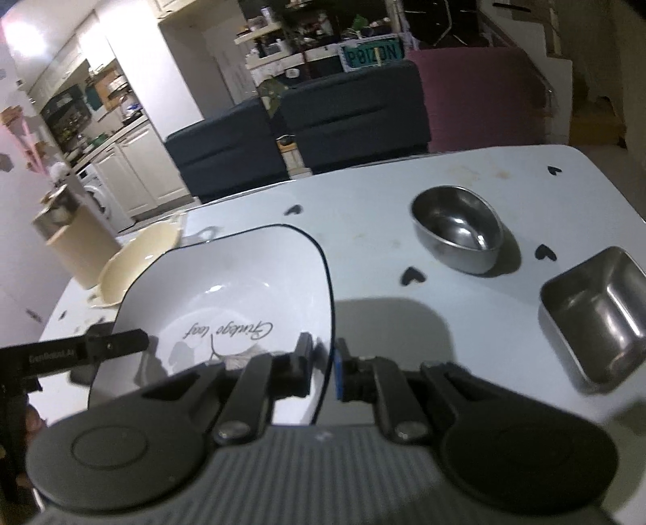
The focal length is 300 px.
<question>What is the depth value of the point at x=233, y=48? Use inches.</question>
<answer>Its depth is about 70.6 in.</answer>
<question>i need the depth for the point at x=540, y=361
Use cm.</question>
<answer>About 21.0 cm from the camera.</answer>
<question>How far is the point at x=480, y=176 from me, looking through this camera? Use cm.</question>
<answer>It's roughly 39.4 cm from the lens.</answer>
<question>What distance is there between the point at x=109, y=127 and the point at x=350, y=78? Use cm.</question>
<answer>Roughly 304.4 cm in a straight line.</answer>
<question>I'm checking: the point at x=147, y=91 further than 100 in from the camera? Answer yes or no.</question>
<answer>No</answer>
